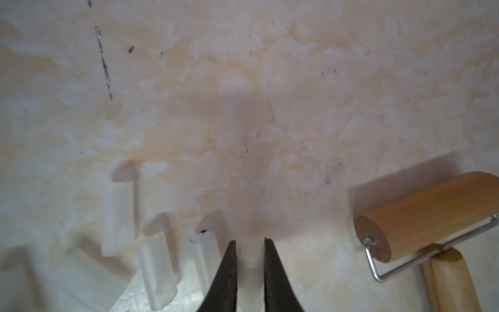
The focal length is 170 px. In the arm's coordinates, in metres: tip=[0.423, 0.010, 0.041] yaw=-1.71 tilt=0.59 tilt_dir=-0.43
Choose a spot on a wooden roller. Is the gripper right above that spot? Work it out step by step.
Wooden roller: pixel (421, 210)
Where the gripper would land: (245, 237)
Error right in the picture: about 0.111 m
Error up in the picture: about 0.019 m
Picture right, in the arm's axes = (cos(yaw), sin(yaw)) = (cos(-1.71), sin(-1.71)) = (-0.139, -0.990)
Picture up, in the arm's axes = (-sin(yaw), cos(yaw)) = (0.990, -0.139)
Move = error right * picture right + error up * picture up = 0.111 * (-0.139, -0.990) + 0.019 * (0.990, -0.139) = (0.003, -0.113) m
Goal = tip + move = (0.423, 0.010) + (0.003, -0.113) = (0.426, -0.103) m
Length of the move = sqrt(0.003^2 + (-0.113)^2) = 0.113 m
Lined up (within 0.02 m)? 0.113 >= 0.02, so no
